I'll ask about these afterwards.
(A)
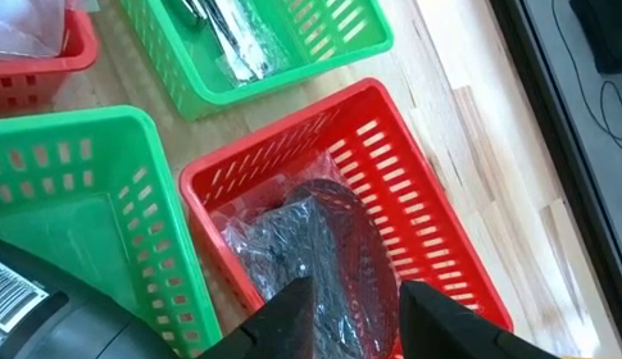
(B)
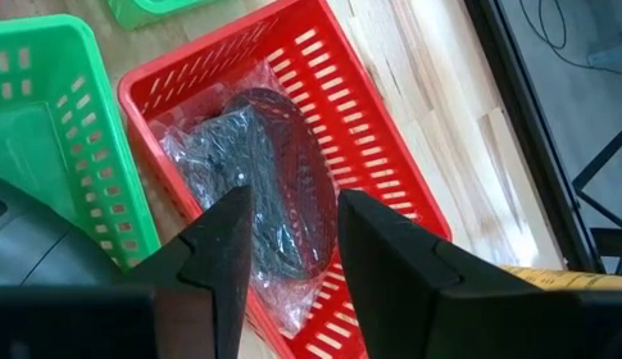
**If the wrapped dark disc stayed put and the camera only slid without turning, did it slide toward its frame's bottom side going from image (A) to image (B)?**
Yes.

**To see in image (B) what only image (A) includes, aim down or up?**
Up.

